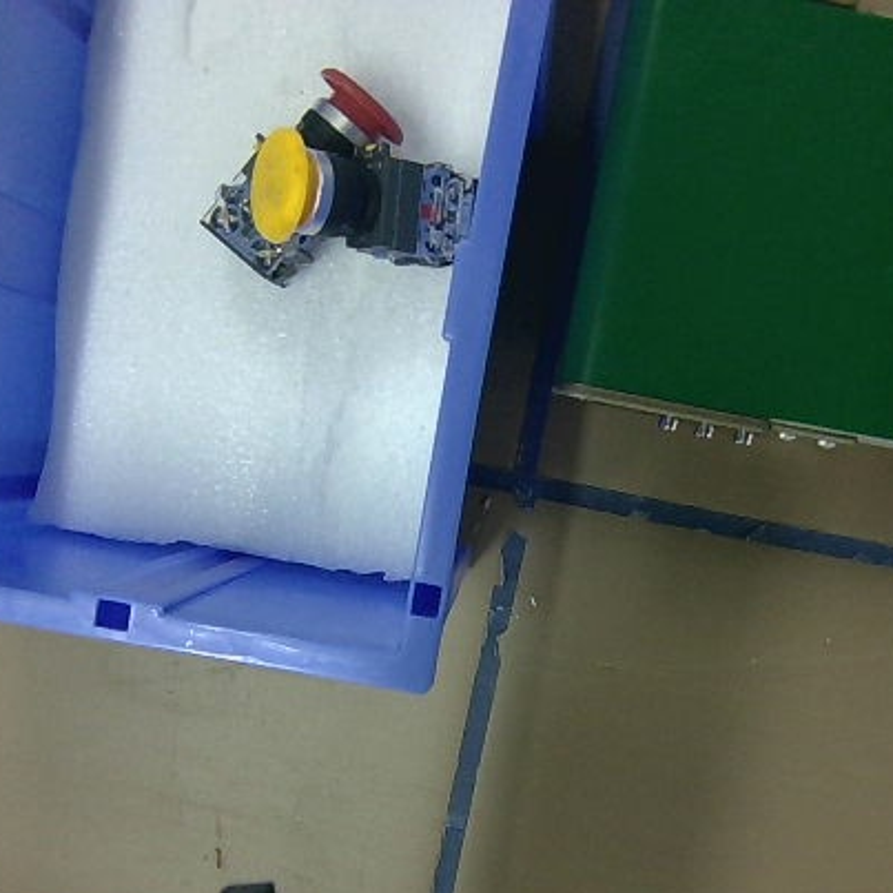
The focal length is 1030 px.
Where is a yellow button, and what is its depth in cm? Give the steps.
Location: (284, 167)
Opposite edges: (284, 129), (284, 240)
Size in the image = 240 - 129 = 111 px
True size ≈ 3.8 cm
Distance = focal length · true size / size in the image = 1030 · 3.8 / 111 = 35.3 cm
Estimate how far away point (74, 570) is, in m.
0.35
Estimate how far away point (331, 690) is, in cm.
45.3
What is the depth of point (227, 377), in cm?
41.5
